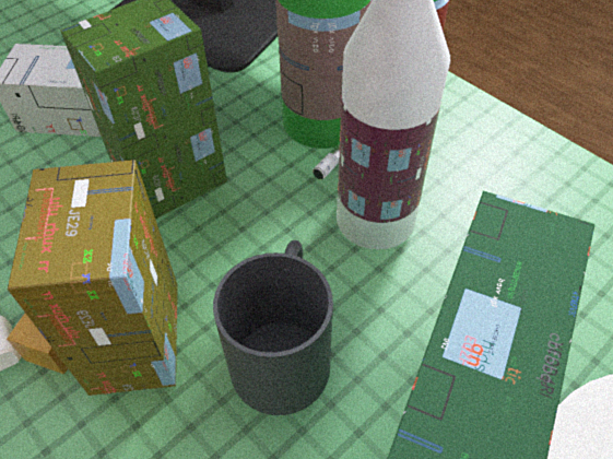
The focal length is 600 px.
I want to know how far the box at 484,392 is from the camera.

276 mm.

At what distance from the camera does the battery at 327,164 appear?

609 mm.

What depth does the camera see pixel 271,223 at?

581 mm.

